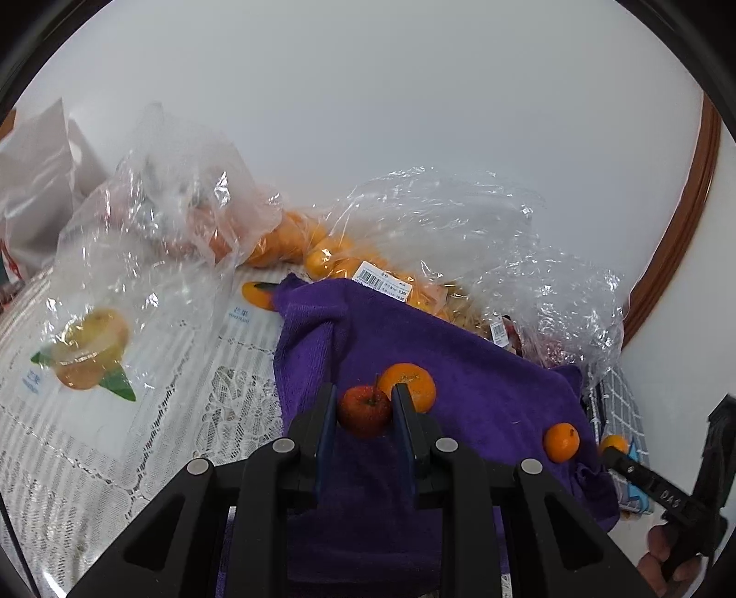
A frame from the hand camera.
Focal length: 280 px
(1) please estimate depth for point column 558, row 371
(Unit: centimetres) No need to be exact.
Solution: 32 cm.
(2) Give me the depth of point column 506, row 282. (Unit: centimetres) No need to be exact.
Solution: 34 cm.
(3) Quick sanity check: point column 443, row 145 more than 60 cm out from the camera? (Y/N)
Solution: N.
